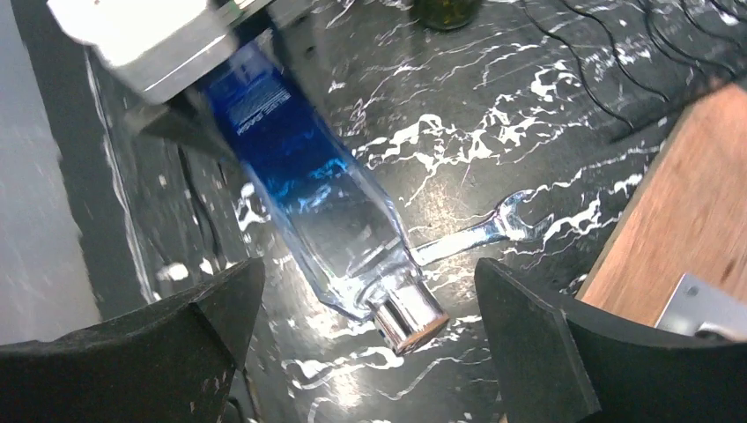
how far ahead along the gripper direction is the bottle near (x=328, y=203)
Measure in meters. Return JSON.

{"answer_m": 0.07}

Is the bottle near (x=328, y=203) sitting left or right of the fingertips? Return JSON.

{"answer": "left"}

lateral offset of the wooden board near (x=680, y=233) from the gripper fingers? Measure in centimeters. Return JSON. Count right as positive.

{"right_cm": 28}

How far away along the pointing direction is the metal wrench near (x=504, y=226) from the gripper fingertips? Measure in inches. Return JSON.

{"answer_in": 5}

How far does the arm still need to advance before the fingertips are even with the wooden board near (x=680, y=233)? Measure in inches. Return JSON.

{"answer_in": 5}

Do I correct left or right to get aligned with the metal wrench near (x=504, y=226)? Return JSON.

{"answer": "right"}

